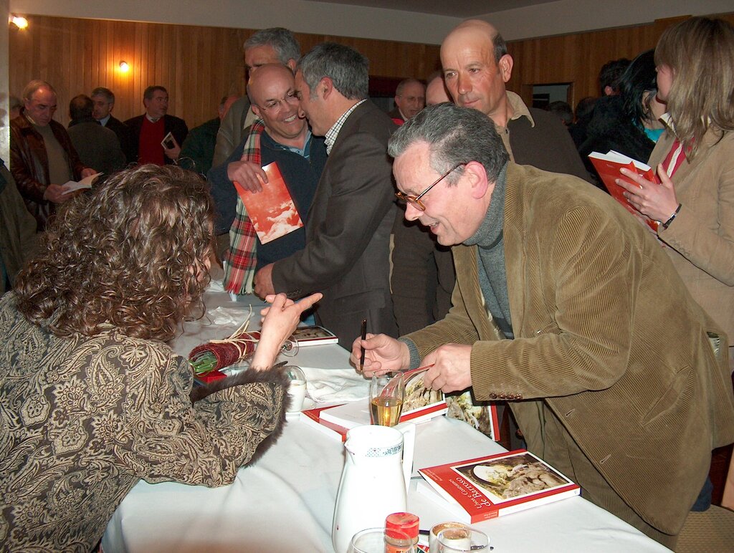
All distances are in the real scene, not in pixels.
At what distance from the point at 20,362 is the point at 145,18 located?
853 cm

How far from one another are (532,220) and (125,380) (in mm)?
1007

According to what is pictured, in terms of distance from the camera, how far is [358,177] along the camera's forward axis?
273 cm

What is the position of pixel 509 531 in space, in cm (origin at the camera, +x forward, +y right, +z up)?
(125, 26, -48)

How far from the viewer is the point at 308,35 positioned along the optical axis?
9836 millimetres

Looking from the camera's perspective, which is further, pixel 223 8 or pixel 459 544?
pixel 223 8

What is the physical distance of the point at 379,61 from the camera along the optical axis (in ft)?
34.7

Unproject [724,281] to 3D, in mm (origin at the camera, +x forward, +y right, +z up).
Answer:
(2266, 1206, -16)

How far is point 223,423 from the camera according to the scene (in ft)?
4.85

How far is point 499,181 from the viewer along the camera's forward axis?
5.66 ft

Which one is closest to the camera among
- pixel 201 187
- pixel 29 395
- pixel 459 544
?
pixel 459 544

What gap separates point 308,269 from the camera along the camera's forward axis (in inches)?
108

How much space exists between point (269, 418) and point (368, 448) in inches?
19.5

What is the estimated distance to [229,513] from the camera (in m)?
1.34

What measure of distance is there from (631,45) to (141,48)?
6.47 metres

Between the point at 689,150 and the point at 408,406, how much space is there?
4.66ft

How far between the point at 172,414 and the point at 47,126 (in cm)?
557

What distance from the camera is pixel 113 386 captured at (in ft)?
4.05

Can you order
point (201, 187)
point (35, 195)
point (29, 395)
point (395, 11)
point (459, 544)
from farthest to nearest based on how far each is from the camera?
point (395, 11) > point (35, 195) > point (201, 187) > point (29, 395) > point (459, 544)

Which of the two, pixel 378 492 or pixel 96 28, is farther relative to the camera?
pixel 96 28

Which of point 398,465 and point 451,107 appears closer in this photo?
point 398,465

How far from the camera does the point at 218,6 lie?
29.9 ft

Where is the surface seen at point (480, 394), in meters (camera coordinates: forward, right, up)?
(1.61, 0.27, -0.28)
